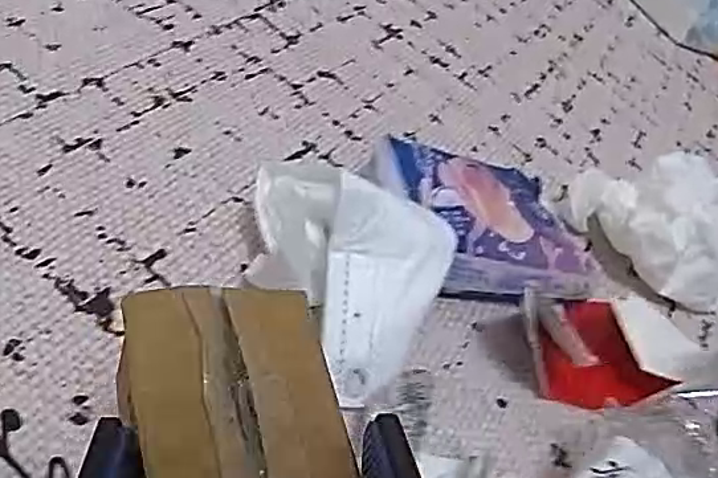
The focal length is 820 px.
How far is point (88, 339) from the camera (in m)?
0.193
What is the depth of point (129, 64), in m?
0.273
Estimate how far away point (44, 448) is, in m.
0.169
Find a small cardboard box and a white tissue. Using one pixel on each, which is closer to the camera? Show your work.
Small cardboard box: pixel (225, 388), depth ≈ 12.4 cm
White tissue: pixel (674, 220), depth ≈ 27.4 cm
Compare the depths: 12.4 < 27.4
Answer: small cardboard box
